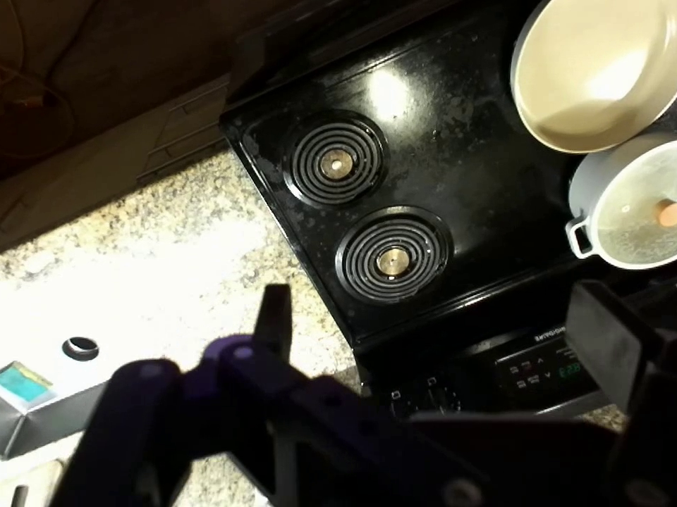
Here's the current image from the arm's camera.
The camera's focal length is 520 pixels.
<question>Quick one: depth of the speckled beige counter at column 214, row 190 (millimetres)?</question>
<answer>931</answer>
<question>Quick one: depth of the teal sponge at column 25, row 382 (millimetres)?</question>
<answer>1302</answer>
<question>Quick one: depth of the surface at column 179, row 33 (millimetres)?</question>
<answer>1514</answer>
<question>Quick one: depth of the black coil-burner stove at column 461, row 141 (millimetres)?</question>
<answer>874</answer>
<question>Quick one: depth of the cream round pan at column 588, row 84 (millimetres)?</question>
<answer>854</answer>
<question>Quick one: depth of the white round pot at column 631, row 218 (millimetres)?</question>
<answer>929</answer>
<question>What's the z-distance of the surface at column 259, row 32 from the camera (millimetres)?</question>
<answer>1392</answer>
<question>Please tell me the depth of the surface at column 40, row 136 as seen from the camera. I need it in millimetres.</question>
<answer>1629</answer>
